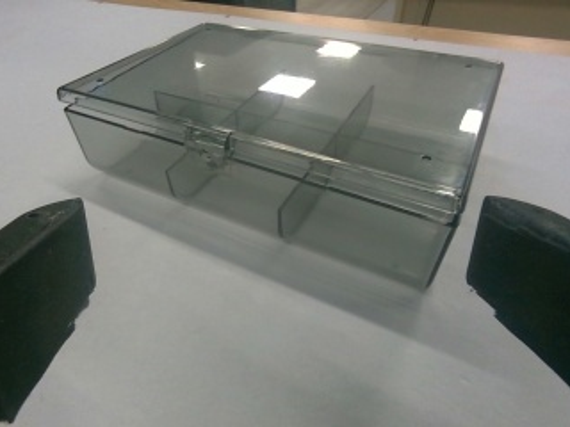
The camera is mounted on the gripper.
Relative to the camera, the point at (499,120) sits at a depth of 25.8 centimeters.
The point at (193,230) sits 18.4 centimeters from the camera.
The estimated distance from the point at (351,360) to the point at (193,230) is 9.2 centimeters.
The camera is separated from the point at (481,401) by 12.9 centimeters.
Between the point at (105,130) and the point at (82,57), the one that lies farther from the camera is the point at (82,57).
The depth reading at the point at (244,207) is 18.2 centimeters.
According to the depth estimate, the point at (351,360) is 13.8 centimeters from the camera.
